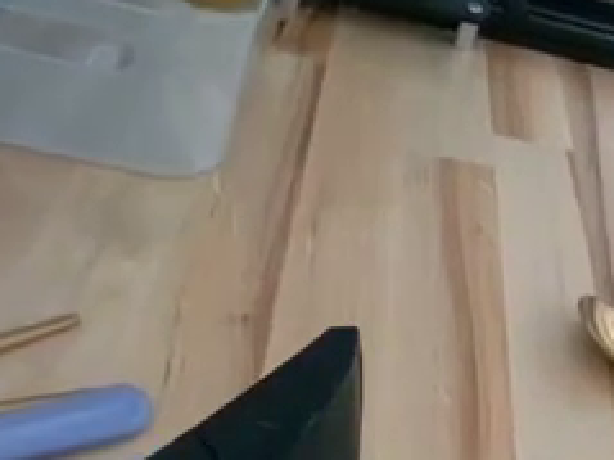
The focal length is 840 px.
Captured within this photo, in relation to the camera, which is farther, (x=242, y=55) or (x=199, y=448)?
(x=242, y=55)

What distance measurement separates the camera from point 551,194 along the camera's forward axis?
1.311 feet

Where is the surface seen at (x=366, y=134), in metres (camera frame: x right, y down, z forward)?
(0.030, -0.047, 0.410)

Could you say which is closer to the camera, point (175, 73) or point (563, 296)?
point (175, 73)

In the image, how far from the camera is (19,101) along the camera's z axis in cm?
34.2

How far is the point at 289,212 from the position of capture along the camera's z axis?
361 millimetres

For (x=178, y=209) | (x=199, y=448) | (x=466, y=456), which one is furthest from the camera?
(x=178, y=209)

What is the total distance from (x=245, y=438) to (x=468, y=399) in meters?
0.243

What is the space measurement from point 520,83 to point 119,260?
0.259 m

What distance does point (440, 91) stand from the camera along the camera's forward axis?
45.0cm

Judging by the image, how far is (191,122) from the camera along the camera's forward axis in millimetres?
342

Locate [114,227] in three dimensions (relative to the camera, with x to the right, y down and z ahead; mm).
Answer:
(-73, -1, 340)

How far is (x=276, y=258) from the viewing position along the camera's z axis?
1.114 feet

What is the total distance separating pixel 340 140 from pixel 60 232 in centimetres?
13.7

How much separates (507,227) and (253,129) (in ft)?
0.419

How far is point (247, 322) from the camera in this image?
31.5 cm

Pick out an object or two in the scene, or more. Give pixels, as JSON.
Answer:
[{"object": "clear plastic container", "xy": [83, 3]}]

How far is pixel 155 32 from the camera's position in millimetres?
311
